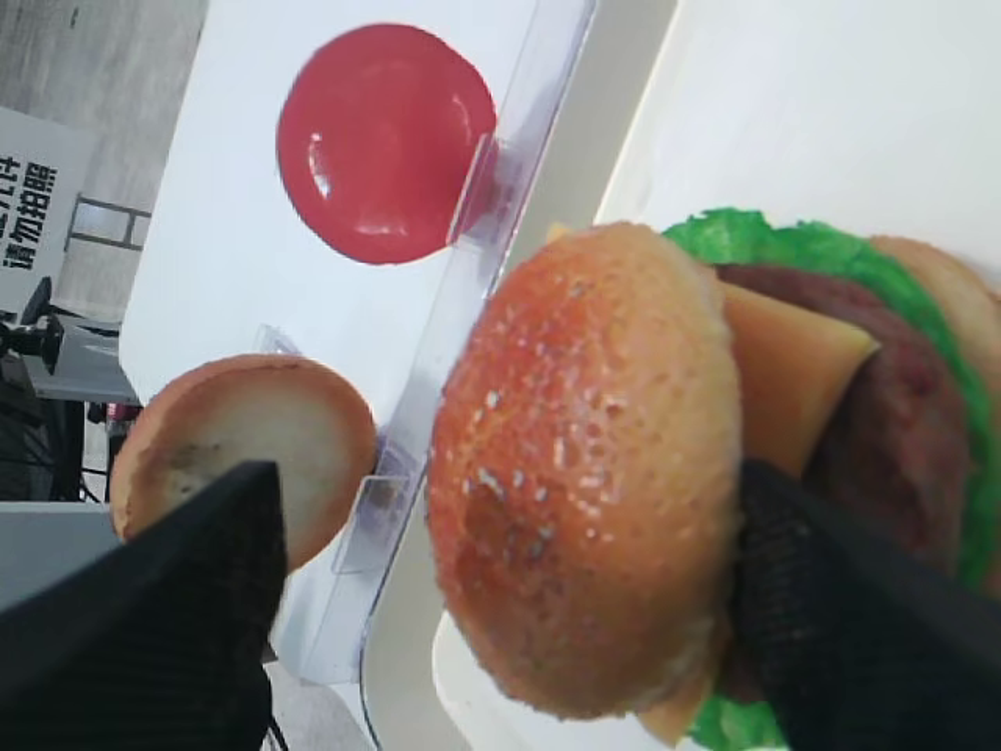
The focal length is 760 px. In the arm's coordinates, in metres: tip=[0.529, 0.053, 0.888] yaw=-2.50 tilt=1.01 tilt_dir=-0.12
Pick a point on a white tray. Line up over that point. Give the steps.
White tray: at (850, 113)
Going straight down, the gripper lands at: (502, 508)
Error right in the image ≈ 0.021 m
Error up in the image ≈ 0.100 m
Image right, in the arm's axes = (cos(yaw), sin(yaw)) = (cos(-2.50), sin(-2.50)) = (-0.801, -0.598)
Image up, in the arm's axes = (-sin(yaw), cos(yaw)) = (0.598, -0.801)
Move = error right × image right + error up × image up = 0.021 × (-0.801, -0.598) + 0.100 × (0.598, -0.801) = (0.043, -0.093) m
Goal = tip + move = (0.529, 0.053) + (0.043, -0.093) = (0.572, -0.040) m
Distance to move = √(0.043² + (-0.093)²) = 0.102 m
Lined up to begin with (within 0.02 m)? 0.102 ≥ 0.02, so no
